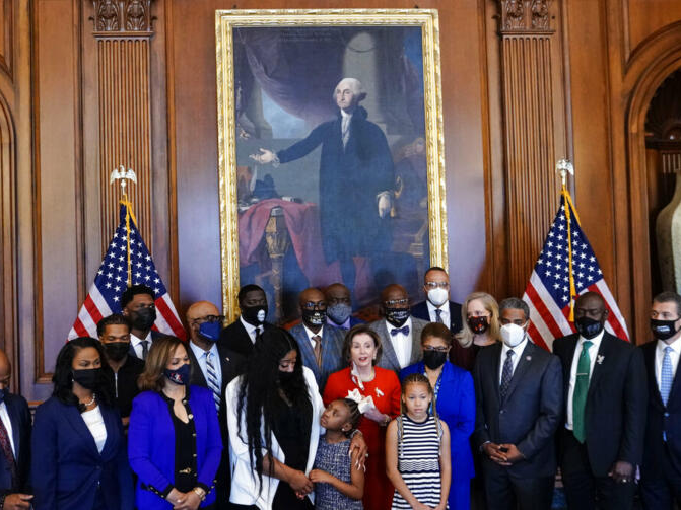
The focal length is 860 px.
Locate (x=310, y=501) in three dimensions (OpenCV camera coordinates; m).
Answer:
(-0.19, 1.50, 5.25)

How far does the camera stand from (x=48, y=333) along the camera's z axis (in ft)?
24.5

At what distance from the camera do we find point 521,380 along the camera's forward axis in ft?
18.3

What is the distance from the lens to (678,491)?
555 cm

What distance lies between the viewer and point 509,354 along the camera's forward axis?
5.71 meters

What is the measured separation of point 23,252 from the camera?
7.51 m

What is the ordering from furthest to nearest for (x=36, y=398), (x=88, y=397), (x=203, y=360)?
(x=36, y=398), (x=203, y=360), (x=88, y=397)

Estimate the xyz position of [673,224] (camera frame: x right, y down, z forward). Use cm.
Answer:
(306, -28, 793)

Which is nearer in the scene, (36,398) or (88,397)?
(88,397)

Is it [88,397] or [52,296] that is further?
[52,296]

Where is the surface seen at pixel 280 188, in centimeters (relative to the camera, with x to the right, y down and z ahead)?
(-53, -60, 768)

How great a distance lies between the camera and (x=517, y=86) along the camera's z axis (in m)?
7.88

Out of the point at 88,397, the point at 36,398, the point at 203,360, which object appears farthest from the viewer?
the point at 36,398

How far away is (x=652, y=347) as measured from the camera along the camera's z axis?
5766 mm

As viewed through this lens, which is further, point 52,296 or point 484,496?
point 52,296

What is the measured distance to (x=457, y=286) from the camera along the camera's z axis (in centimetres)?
780

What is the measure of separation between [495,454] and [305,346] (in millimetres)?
1604

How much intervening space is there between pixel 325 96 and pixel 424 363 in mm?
3068

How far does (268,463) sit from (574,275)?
3282 millimetres

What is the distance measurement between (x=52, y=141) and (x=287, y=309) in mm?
2540

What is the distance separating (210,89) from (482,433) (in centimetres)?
397

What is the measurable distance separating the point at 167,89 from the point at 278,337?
3.39 m

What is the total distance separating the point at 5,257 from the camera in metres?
7.50
